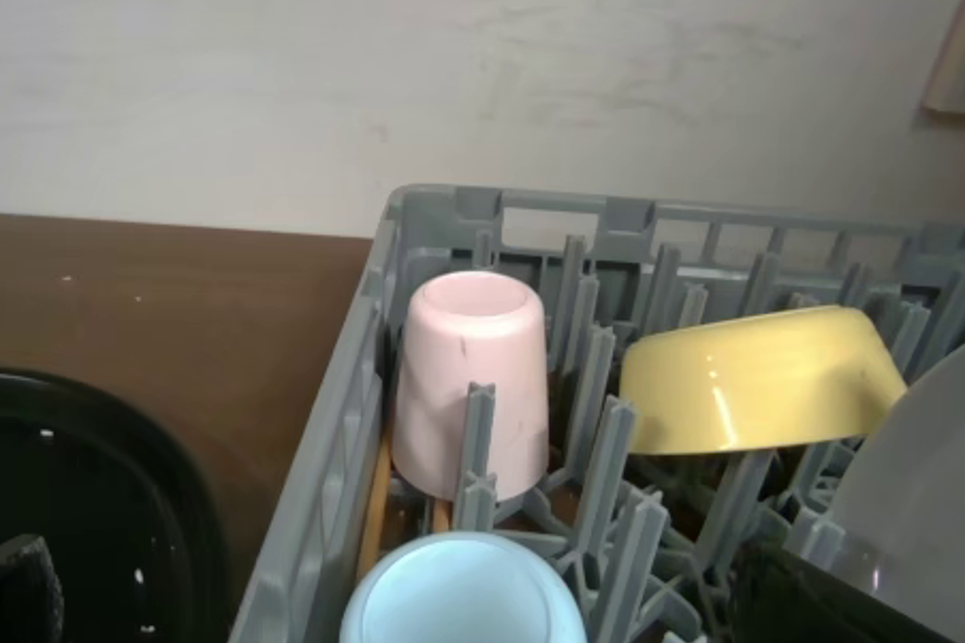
After going 30 cm forward, am I still short of the small pink cup?
No.
how far left or right do the fingers have to go to be in line with the small pink cup
(Unit: cm) Just the number. Count right as positive.
3.4
